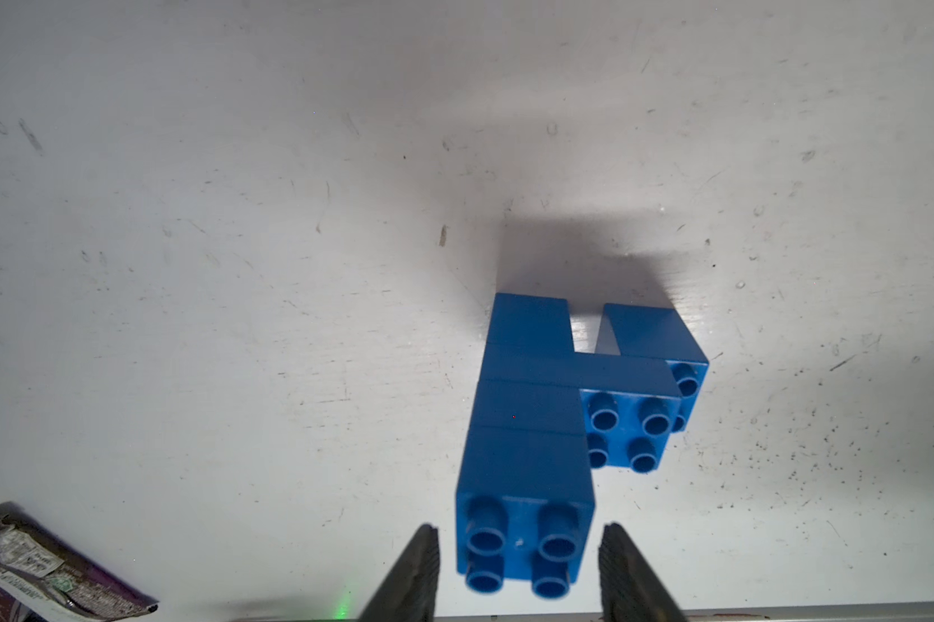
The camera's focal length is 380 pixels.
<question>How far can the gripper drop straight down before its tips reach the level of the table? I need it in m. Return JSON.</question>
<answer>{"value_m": 0.092}</answer>
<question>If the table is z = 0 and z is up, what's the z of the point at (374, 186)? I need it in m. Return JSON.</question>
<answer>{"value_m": 0.000}</answer>
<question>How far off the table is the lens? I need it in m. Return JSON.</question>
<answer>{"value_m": 0.149}</answer>
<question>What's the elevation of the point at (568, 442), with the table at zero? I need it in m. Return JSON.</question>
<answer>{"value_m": 0.078}</answer>
